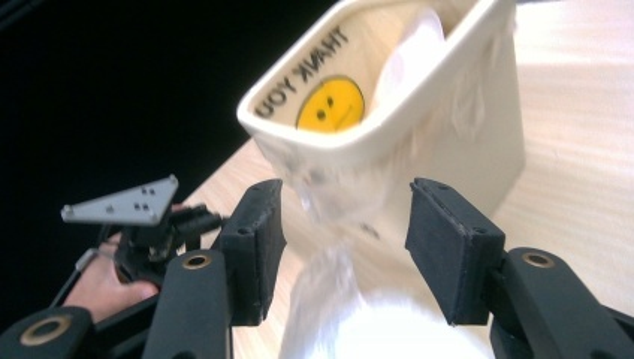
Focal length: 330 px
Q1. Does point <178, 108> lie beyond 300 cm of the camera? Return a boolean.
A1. false

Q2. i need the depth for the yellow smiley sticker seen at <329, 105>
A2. 30.9 cm

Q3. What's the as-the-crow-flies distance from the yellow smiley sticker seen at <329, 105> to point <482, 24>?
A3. 16.0 cm

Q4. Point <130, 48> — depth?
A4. 105.6 cm

